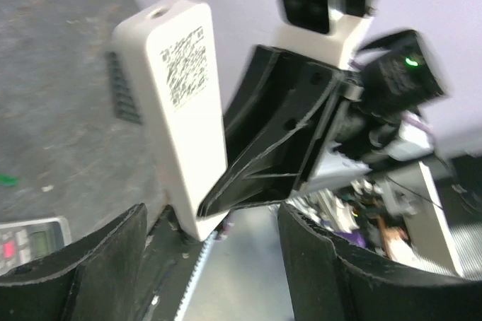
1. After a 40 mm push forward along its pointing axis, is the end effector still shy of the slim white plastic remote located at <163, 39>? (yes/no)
no
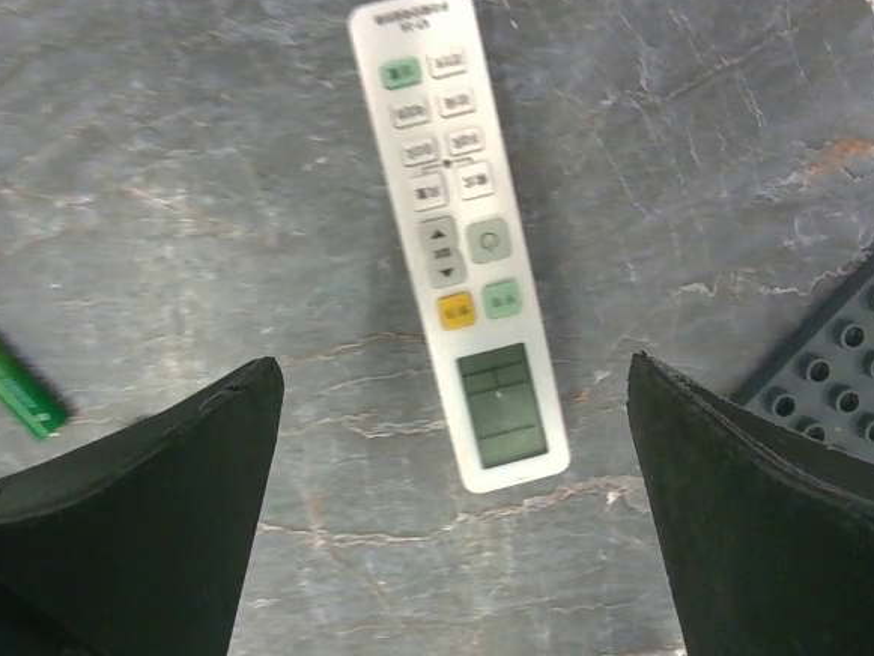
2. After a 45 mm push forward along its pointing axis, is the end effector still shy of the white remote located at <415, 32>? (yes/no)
yes
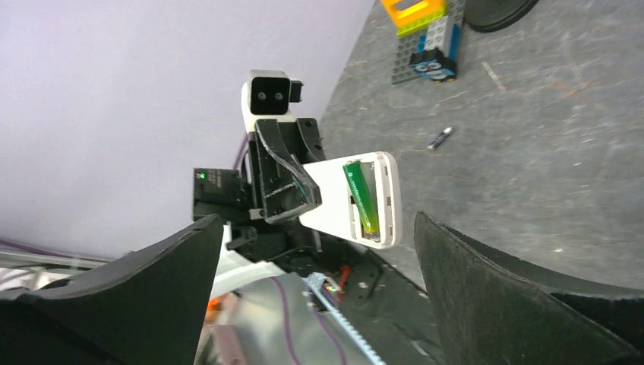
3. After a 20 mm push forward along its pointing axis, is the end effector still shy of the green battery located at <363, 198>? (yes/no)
yes
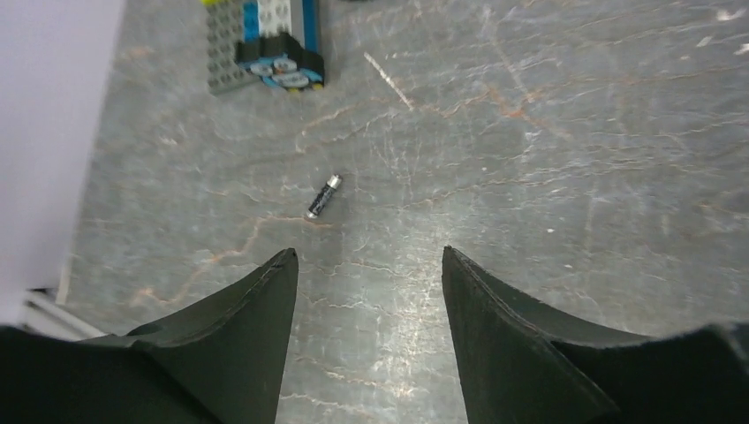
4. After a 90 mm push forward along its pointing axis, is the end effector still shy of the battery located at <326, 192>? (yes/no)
yes
